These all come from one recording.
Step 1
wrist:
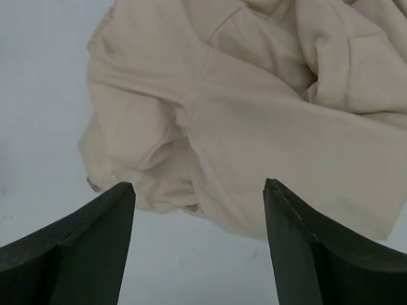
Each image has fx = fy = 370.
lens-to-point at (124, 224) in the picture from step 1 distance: 0.135 m
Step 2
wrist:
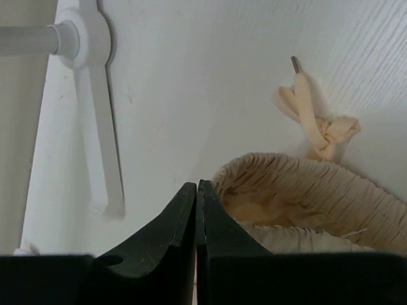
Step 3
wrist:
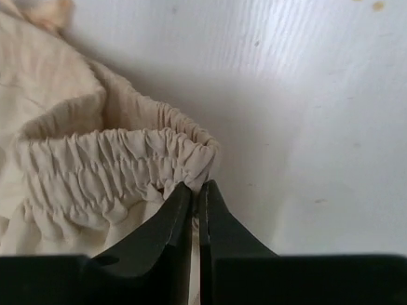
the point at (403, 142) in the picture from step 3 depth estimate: 0.175 m
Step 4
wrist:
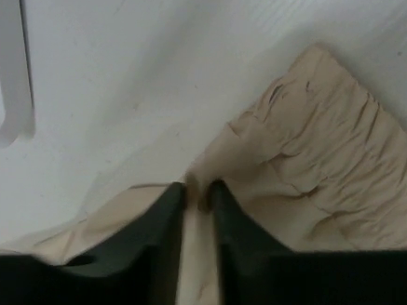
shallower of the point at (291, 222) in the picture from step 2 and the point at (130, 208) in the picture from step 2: the point at (291, 222) in the picture from step 2
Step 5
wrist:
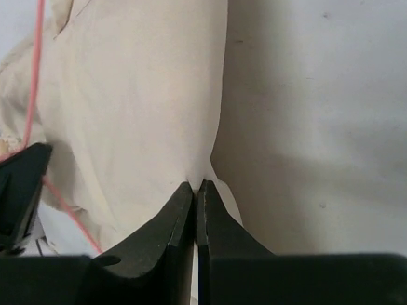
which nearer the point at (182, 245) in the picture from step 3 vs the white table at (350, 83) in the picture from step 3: the point at (182, 245) in the picture from step 3
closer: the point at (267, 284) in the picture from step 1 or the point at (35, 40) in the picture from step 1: the point at (267, 284) in the picture from step 1
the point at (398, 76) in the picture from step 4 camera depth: 0.133 m
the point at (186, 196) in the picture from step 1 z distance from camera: 0.405 m
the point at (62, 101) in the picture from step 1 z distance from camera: 0.481 m
